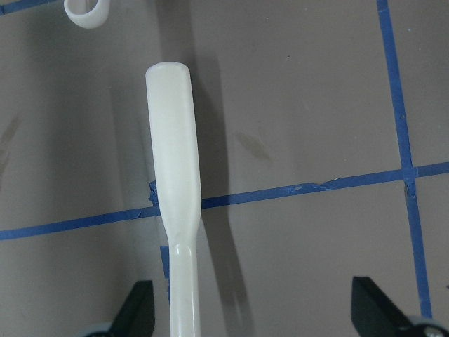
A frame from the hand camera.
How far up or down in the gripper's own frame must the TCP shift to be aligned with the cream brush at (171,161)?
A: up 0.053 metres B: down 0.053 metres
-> A: up 0.053 metres
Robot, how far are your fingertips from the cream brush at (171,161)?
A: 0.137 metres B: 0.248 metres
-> A: 0.137 metres
